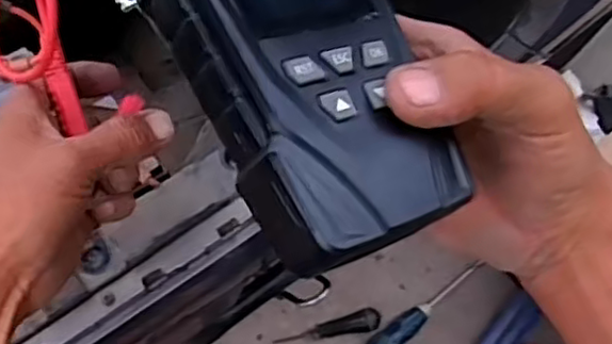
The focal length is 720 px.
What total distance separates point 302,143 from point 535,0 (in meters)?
0.29

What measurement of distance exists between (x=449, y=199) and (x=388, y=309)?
1.931 ft

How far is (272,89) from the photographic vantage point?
0.23m

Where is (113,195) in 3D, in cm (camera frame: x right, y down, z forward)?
(-10.5, 1.3, 39.2)

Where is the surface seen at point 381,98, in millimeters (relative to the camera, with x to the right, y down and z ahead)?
(26, -25, 249)

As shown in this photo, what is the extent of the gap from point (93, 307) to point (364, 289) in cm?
41.1

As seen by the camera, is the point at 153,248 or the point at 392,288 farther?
the point at 392,288

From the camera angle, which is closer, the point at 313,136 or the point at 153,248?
the point at 313,136

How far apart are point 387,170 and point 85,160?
0.16 meters

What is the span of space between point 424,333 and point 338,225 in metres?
0.59

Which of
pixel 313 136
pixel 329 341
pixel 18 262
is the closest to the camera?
pixel 313 136

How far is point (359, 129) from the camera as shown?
0.24 m

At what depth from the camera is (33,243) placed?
32.6 cm

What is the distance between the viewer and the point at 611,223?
0.955ft

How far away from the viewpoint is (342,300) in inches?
32.18

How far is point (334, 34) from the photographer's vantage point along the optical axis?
255 mm

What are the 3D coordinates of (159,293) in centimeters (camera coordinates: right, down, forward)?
(-9.9, 8.3, 48.2)

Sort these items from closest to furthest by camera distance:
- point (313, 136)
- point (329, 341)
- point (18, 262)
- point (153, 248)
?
1. point (313, 136)
2. point (18, 262)
3. point (153, 248)
4. point (329, 341)

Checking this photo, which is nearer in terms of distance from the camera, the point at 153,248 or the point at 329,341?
the point at 153,248

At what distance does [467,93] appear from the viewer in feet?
0.81

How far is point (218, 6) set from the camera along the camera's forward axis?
0.23 metres

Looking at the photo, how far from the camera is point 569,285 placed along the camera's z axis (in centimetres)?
30.5

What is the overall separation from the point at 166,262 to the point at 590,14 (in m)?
0.44
